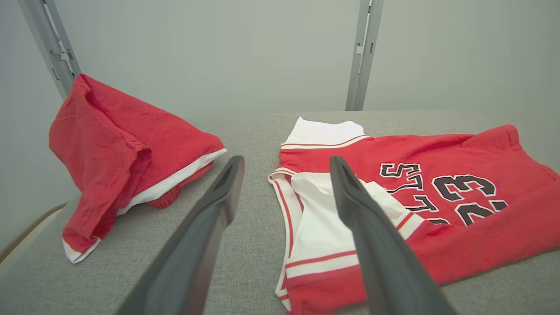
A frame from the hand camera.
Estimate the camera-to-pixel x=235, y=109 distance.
83.6 cm.
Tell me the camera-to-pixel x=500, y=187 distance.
27.5 cm.
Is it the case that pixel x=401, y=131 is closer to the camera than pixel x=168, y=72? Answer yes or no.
Yes.
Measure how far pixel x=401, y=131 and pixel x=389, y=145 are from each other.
10.7 cm.
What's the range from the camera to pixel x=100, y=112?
23.1 cm.
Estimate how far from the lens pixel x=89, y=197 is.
21.6 cm.
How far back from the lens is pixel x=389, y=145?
34.3 cm.
